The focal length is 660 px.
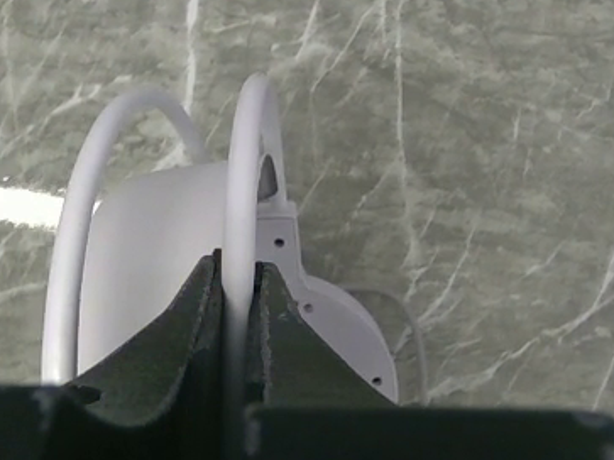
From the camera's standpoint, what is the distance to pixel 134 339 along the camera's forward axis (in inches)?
3.67

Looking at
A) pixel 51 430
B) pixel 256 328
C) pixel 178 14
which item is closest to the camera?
pixel 51 430

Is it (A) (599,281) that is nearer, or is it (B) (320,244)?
(B) (320,244)

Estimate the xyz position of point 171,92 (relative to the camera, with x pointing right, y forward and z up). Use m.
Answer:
(-0.068, 0.324, 0.069)

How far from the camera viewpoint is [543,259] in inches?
13.97

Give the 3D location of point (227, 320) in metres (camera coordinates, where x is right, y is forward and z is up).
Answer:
(-0.013, 0.107, -0.014)

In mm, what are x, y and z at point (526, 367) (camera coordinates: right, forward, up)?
(113, 350, -70)

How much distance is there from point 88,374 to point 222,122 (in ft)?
0.848

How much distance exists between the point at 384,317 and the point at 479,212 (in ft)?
0.244

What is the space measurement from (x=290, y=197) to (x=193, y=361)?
249 millimetres

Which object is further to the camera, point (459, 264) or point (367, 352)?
point (459, 264)

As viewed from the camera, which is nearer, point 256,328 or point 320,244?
point 256,328

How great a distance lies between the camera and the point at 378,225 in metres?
0.340

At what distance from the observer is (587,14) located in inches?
14.48

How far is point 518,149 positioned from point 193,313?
289mm

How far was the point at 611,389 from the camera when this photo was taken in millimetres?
357

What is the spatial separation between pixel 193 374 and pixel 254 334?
0.75 inches

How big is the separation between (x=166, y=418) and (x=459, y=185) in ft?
1.000

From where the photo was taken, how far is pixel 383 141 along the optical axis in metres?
0.343

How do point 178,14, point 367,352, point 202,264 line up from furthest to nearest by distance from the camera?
point 178,14
point 367,352
point 202,264

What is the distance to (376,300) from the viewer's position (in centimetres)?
33.7

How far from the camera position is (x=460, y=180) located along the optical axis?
349 mm

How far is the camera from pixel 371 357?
28.8 cm
